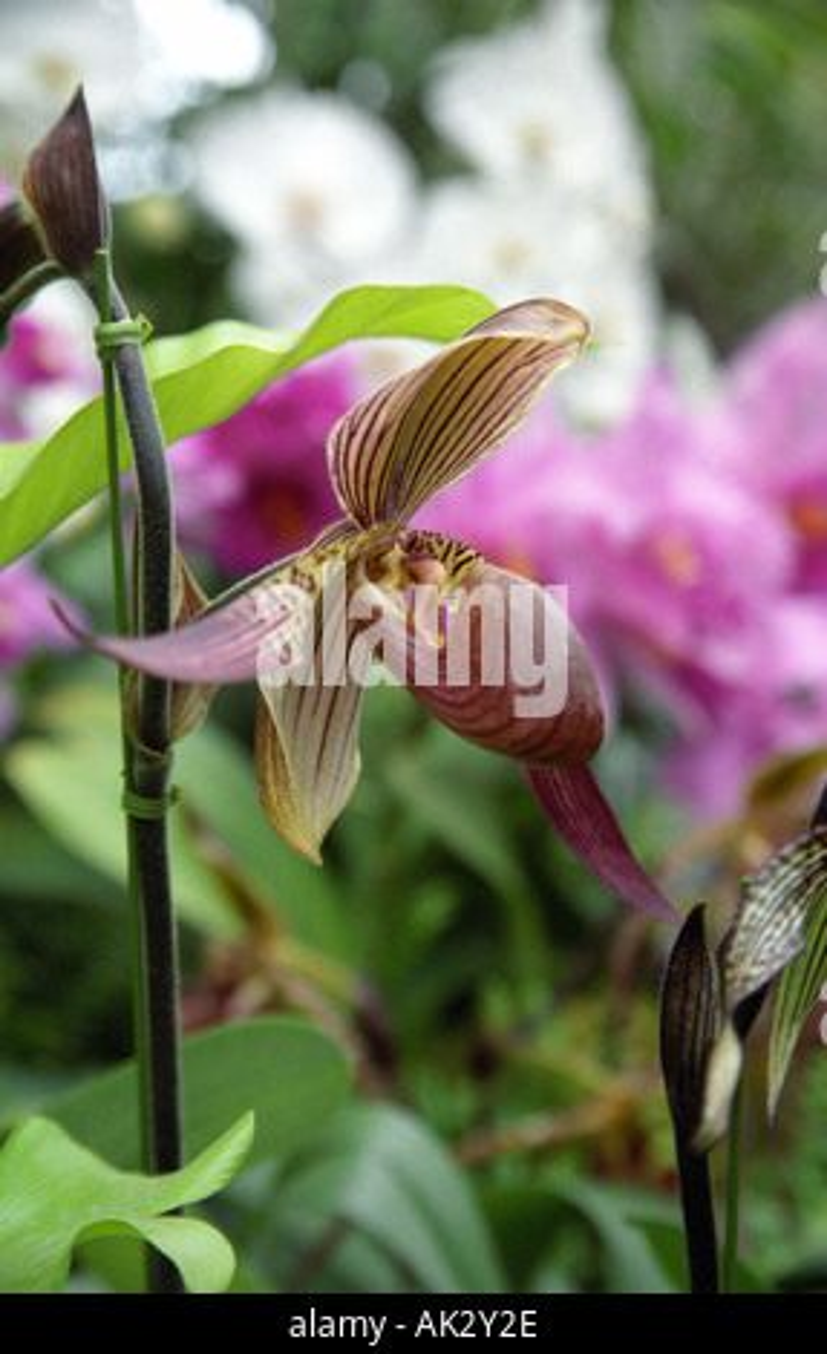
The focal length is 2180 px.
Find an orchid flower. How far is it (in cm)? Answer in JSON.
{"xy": [384, 606], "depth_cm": 41.8}
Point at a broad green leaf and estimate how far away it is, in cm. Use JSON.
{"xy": [223, 1090], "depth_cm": 53.2}
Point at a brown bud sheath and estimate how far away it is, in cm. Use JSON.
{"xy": [67, 194], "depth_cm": 41.0}
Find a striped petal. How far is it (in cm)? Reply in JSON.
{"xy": [234, 623], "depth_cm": 38.8}
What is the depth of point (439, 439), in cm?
42.9
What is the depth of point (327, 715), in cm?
42.4
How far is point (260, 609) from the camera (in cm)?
39.5
